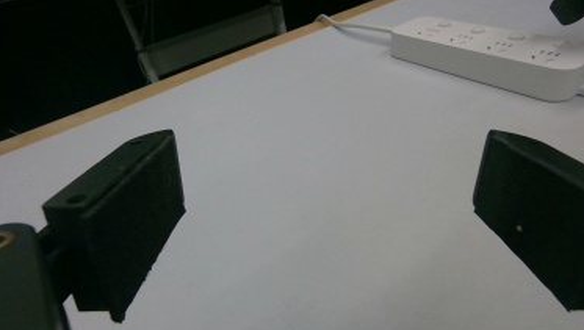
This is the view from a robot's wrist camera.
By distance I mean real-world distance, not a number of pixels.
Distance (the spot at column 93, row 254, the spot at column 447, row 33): 40.6 cm
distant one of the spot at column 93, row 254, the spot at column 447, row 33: The spot at column 447, row 33
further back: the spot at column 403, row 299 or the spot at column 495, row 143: The spot at column 403, row 299
